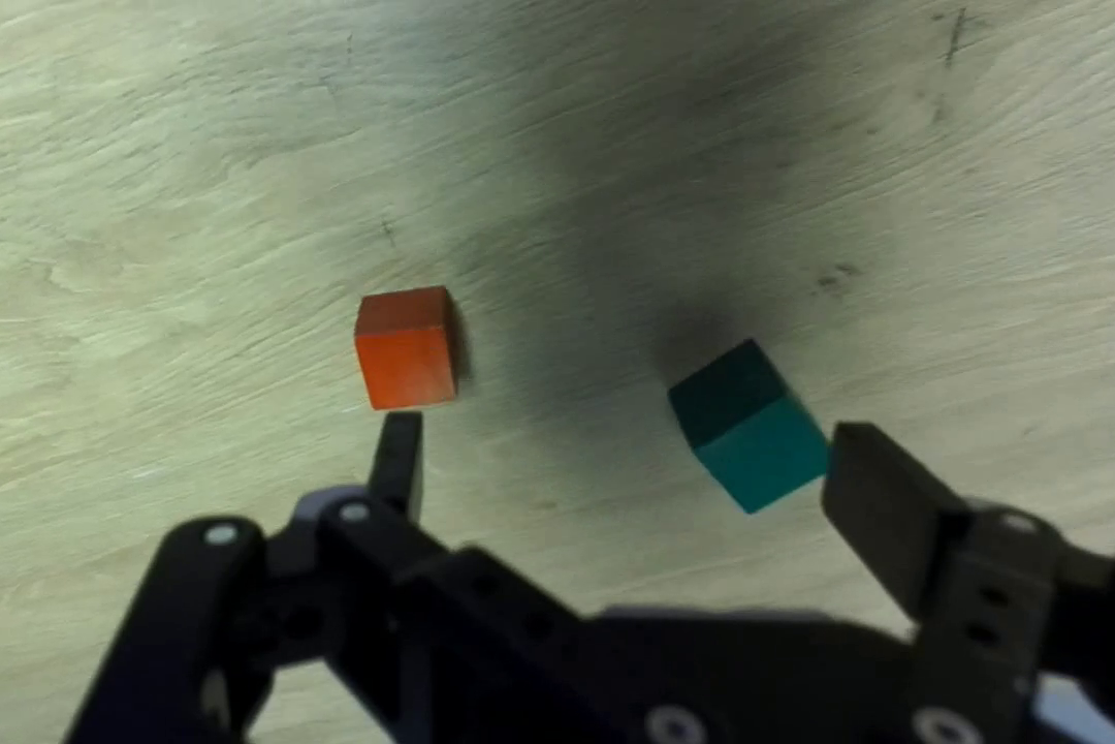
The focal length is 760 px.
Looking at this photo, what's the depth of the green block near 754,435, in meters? 0.327 m from the camera.
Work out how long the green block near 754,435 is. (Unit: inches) close to 2.7 in
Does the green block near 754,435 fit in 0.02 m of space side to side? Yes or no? no
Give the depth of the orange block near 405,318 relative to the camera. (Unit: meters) Approximately 0.323 m.
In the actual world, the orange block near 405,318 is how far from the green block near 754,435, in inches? Roughly 6.2 in in a straight line.
